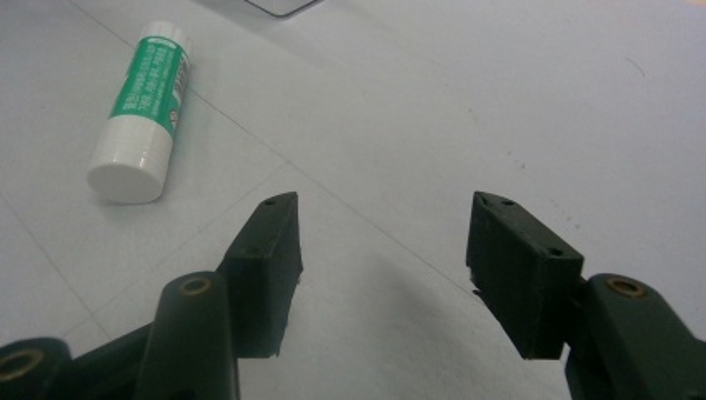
(1) Please verify whether the lens is less than 50 centimetres from the spot at 613,22. Return a boolean.
Solution: true
(2) closest to cam between the spot at 125,229 and the spot at 528,130?
Solution: the spot at 125,229
(3) If you measured from the camera, how much farther would the spot at 387,107 be than the spot at 112,205? No need to be exact.
Solution: around 4 centimetres
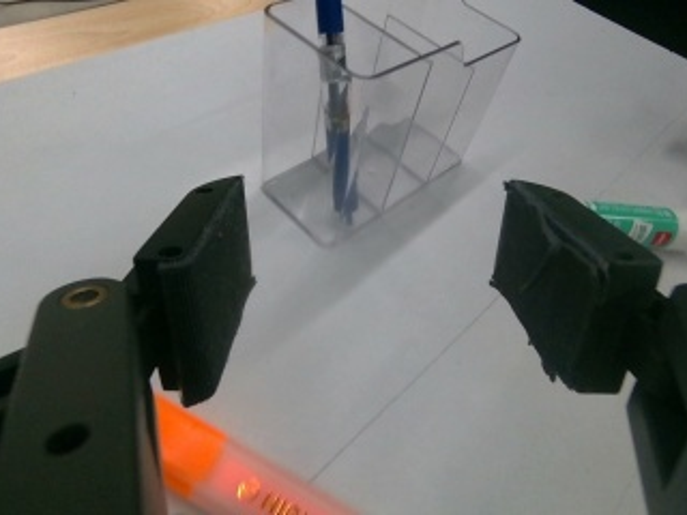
(4) Please verify whether the lens is less than 30 centimetres from the blue pen near 338,119. Return a boolean.
Solution: true
(5) closest to cam between the spot at 7,314 and the green-and-white glue stick near 658,226?
Solution: the spot at 7,314
(6) If you measured from the camera, how much farther would the spot at 430,314 be than the orange highlighter near 232,473? No need to be exact.
Solution: around 7 centimetres
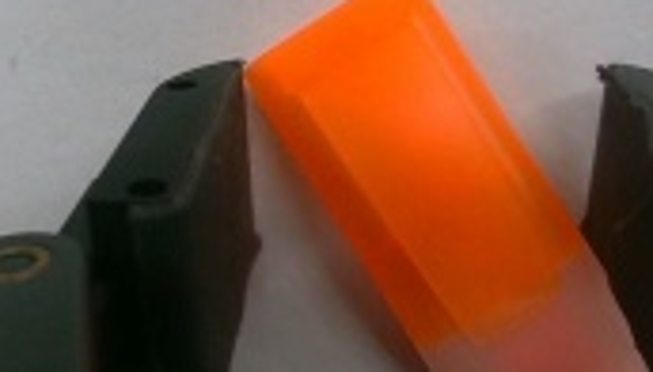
(7) Please verify whether the lens is less than 10 centimetres from the spot at 172,142. Return a boolean.
Solution: true
